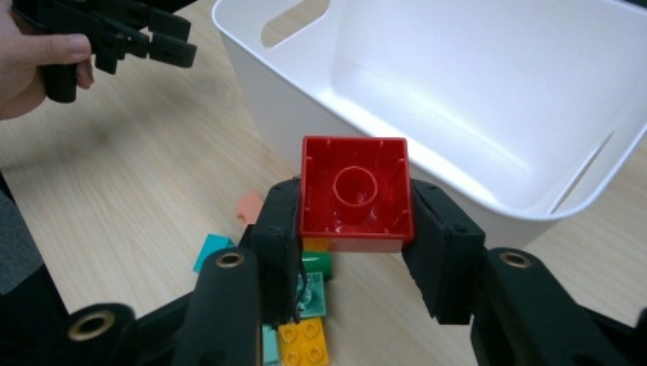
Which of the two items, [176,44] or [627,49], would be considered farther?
[176,44]

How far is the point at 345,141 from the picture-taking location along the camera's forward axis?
0.10 metres

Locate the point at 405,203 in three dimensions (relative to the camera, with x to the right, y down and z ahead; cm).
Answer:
(2.3, 0.6, 9.2)

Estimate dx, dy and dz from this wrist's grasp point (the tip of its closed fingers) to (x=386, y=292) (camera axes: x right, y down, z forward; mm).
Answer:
(42, 81, 151)

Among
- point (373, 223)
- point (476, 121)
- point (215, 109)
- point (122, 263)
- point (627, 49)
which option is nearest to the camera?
point (373, 223)

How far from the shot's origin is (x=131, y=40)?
0.930 feet

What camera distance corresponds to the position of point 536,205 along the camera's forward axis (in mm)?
276

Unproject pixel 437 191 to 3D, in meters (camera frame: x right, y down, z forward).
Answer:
(0.032, 0.002, 0.092)

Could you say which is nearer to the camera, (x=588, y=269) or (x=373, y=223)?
(x=373, y=223)

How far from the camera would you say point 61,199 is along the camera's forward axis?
13.21 inches

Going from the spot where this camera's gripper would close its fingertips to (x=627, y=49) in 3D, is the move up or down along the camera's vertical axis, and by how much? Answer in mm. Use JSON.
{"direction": "up", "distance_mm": 91}

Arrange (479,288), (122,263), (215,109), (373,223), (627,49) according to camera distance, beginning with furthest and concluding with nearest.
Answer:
(215,109) > (122,263) > (627,49) > (373,223) > (479,288)

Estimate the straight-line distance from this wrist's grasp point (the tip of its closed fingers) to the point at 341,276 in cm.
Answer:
17.5

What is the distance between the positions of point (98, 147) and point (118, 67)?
139mm

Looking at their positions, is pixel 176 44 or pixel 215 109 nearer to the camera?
pixel 176 44

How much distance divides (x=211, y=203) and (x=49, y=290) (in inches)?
8.82

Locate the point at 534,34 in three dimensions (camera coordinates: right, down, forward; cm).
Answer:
(15.9, -11.1, 24.7)

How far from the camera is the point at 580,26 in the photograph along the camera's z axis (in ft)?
0.73

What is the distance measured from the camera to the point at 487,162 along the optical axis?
31.4 cm

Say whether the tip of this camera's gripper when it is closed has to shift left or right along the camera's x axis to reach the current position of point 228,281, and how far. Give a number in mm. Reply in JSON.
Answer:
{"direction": "left", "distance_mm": 26}

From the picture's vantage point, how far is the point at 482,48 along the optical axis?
11.13 inches

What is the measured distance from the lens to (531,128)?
0.938 ft

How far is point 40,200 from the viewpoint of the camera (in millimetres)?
337

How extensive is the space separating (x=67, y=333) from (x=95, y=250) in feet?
0.99

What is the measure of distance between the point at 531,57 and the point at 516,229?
0.18 meters

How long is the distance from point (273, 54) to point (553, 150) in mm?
255

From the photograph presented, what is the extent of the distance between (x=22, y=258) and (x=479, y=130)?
1.30m
